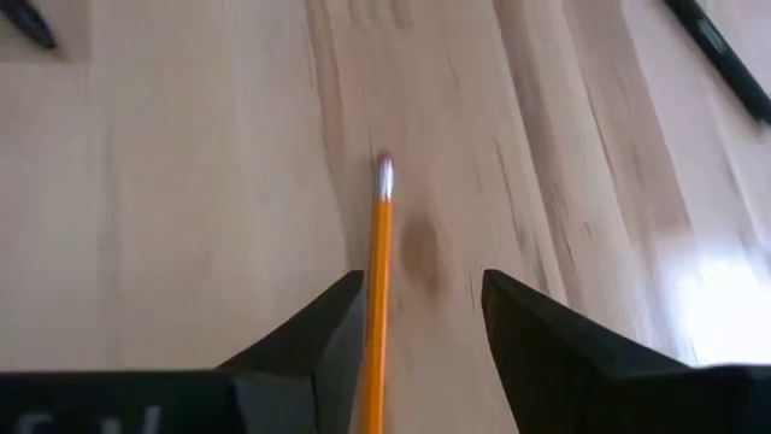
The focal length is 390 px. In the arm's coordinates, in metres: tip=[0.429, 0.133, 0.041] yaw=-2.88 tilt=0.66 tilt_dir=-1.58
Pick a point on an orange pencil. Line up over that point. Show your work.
Orange pencil: at (380, 241)
Going straight down, the gripper lands at: (396, 295)
Error right in the image: about -0.007 m
Error up in the image: about 0.020 m
Image right, in the arm's axes = (cos(yaw), sin(yaw)) = (cos(-2.88), sin(-2.88)) = (-0.966, -0.259)
Image up, in the arm's axes = (-sin(yaw), cos(yaw)) = (0.259, -0.966)
Move = error right * image right + error up * image up = -0.007 * (-0.966, -0.259) + 0.020 * (0.259, -0.966) = (0.012, -0.018) m
Target = tip + move = (0.429, 0.133) + (0.012, -0.018) = (0.441, 0.115) m
Distance to move = sqrt(0.012^2 + (-0.018)^2) = 0.022 m
Lined up to begin with (within 0.02 m)? 0.022 >= 0.02, so no
